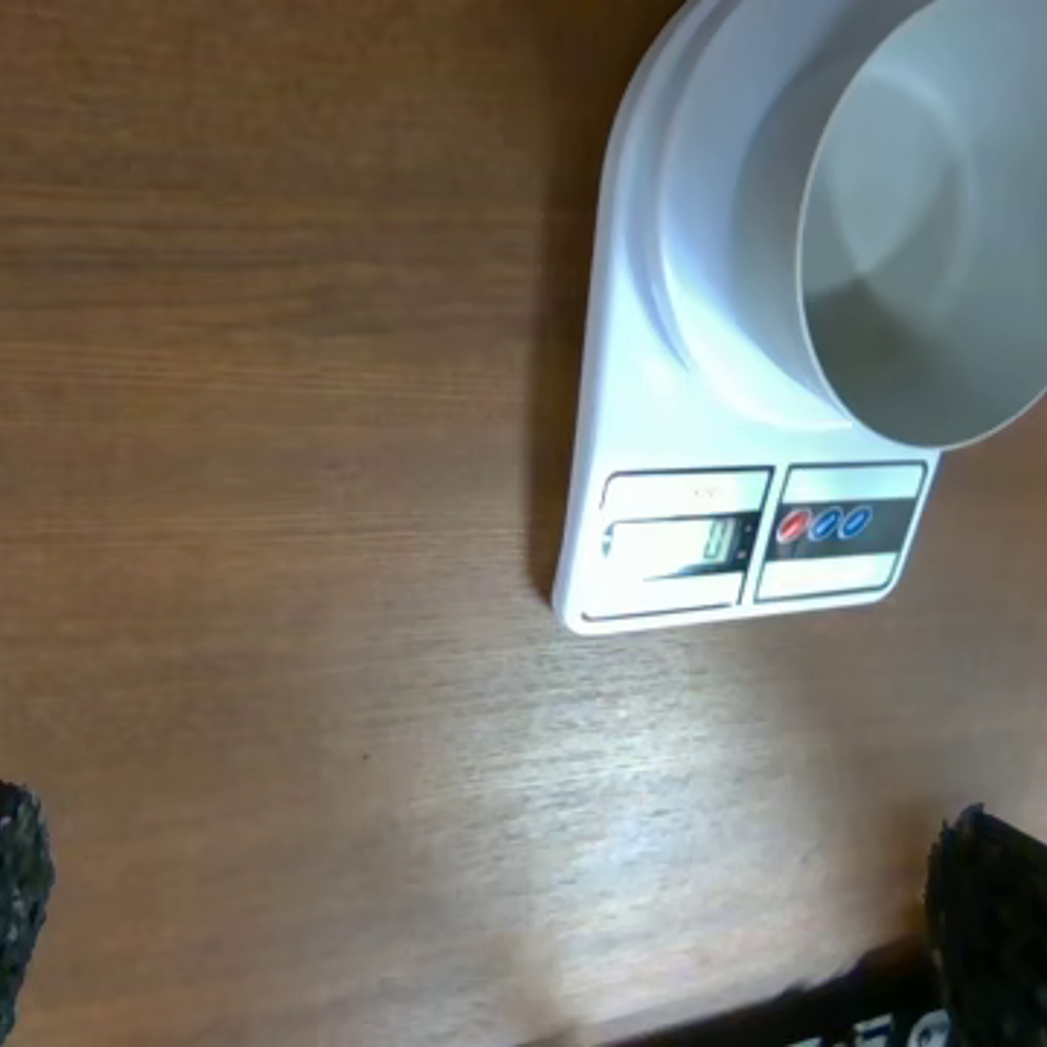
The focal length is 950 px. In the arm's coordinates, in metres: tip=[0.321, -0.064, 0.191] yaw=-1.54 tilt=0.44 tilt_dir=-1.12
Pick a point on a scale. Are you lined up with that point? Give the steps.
Scale: at (745, 504)
Spot straight below the gripper: (228, 456)
Gap right in the picture ≈ 0.172 m
Gap up in the picture ≈ -0.026 m
Picture right, in the arm's axes = (cos(yaw), sin(yaw)) = (cos(-1.54), sin(-1.54)) = (0.031, -1.000)
Picture up, in the arm's axes = (-sin(yaw), cos(yaw)) = (1.000, 0.031)
Move = gap right * picture right + gap up * picture up = 0.172 * (0.031, -1.000) + (-0.026) * (1.000, 0.031) = (-0.021, -0.173) m
New position = tip + move = (0.321, -0.064) + (-0.021, -0.173) = (0.300, -0.237) m
Distance to move = sqrt((-0.021)^2 + (-0.173)^2) = 0.174 m
Lined up (within 0.02 m)? 0.174 >= 0.02, so no
